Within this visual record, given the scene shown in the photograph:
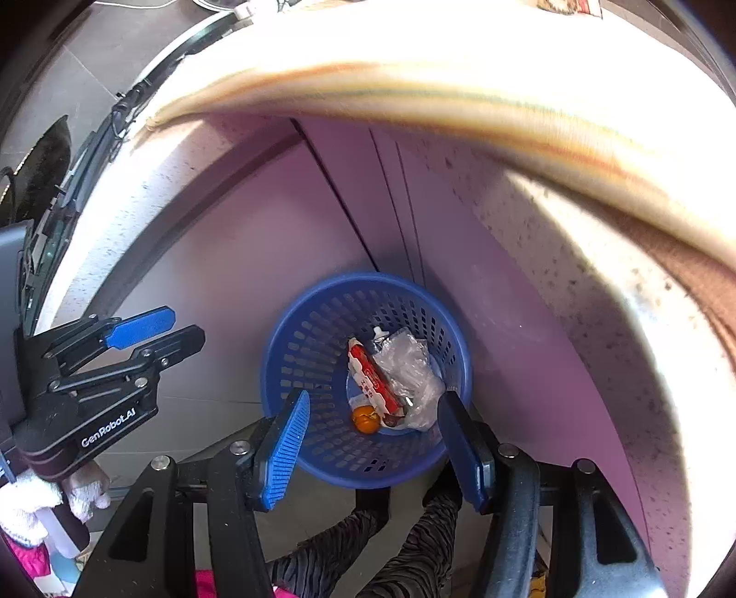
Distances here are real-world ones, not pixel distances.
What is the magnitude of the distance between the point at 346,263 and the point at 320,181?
15.5cm

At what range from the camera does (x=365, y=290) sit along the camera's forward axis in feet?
1.268

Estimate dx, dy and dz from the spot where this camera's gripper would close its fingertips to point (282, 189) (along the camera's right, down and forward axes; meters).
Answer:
(-0.080, -0.153, 0.098)

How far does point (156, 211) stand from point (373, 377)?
0.409 metres

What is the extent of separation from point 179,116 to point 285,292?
266 millimetres

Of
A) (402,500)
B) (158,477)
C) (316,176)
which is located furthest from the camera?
(402,500)

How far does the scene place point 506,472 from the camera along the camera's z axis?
0.067m

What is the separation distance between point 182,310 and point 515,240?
1.101 feet

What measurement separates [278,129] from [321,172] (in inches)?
2.66

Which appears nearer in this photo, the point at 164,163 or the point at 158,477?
the point at 158,477

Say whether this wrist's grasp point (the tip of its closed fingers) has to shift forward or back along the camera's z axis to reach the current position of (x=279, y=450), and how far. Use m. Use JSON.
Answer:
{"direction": "back", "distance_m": 0.050}

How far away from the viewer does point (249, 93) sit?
86 millimetres

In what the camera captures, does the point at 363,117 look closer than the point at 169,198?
Yes

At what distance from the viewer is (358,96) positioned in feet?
0.219

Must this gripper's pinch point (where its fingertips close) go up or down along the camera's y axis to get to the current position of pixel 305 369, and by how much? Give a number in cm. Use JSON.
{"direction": "down", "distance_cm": 4.4}

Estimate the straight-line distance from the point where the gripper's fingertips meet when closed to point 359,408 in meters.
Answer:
0.400

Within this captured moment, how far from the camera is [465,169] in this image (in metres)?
0.079

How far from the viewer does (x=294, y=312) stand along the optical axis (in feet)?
1.221

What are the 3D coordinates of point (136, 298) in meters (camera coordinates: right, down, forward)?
(-0.245, -0.022, 0.224)

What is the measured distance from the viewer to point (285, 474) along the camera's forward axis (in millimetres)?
80

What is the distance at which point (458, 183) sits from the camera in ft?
0.293

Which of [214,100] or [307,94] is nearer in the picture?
[307,94]

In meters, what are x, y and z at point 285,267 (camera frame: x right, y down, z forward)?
(-0.100, -0.063, 0.325)

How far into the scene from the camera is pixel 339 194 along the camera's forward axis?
26.8 cm

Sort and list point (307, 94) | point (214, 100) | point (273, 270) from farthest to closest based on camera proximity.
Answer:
1. point (273, 270)
2. point (214, 100)
3. point (307, 94)

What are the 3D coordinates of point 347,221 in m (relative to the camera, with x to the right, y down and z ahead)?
(-0.026, -0.112, 0.310)

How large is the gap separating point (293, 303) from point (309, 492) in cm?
80.5
